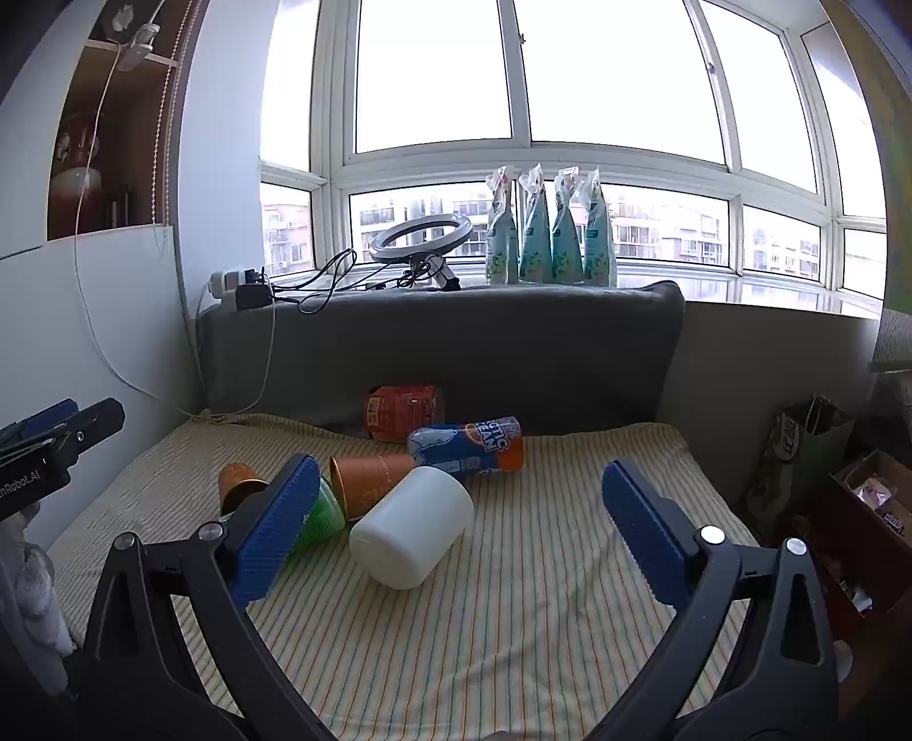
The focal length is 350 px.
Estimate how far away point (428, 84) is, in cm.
102.9
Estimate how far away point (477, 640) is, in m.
0.20
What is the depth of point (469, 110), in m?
1.06
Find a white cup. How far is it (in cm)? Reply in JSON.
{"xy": [413, 526], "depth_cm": 24.7}
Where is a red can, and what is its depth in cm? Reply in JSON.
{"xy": [394, 410], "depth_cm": 45.5}
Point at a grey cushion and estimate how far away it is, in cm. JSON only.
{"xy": [565, 358], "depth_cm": 48.6}
